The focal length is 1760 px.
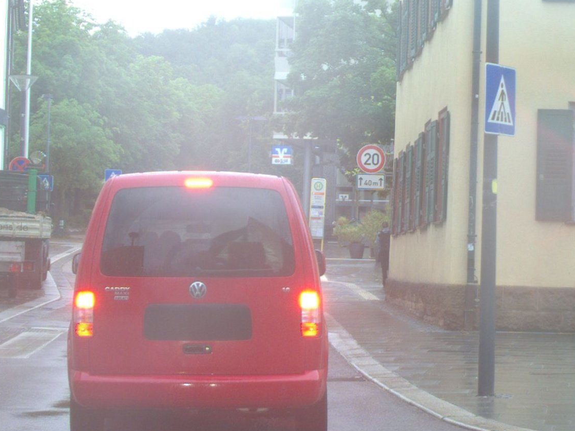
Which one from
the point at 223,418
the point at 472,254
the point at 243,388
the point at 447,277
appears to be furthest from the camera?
the point at 447,277

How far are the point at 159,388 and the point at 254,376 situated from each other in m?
0.60

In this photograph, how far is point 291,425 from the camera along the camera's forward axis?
11228mm

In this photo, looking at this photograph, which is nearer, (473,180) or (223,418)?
(223,418)

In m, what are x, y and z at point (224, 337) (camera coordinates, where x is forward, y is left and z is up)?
(11.06, 0.40, -0.76)

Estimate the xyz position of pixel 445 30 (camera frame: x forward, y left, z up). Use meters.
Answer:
(28.73, -2.59, 3.01)

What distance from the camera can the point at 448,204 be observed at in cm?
2669

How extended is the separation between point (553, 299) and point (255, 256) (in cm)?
1359

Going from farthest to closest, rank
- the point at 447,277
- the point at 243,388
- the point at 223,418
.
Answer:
the point at 447,277 → the point at 223,418 → the point at 243,388

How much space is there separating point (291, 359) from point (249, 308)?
0.42 m

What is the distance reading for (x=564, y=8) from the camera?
24.4m

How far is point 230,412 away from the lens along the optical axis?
11.0m

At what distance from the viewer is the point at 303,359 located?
1116 centimetres

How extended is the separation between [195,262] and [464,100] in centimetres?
1465

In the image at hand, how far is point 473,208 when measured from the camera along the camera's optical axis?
24265mm

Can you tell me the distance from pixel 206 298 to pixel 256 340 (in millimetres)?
420

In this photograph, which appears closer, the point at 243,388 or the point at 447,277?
the point at 243,388

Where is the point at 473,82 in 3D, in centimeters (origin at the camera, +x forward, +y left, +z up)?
(2433, -257, 183)

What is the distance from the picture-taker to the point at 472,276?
24245 millimetres

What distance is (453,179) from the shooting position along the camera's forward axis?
26.5 meters

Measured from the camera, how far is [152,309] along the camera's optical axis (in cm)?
1109

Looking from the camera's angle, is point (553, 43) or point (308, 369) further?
point (553, 43)

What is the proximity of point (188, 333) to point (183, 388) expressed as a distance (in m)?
0.35
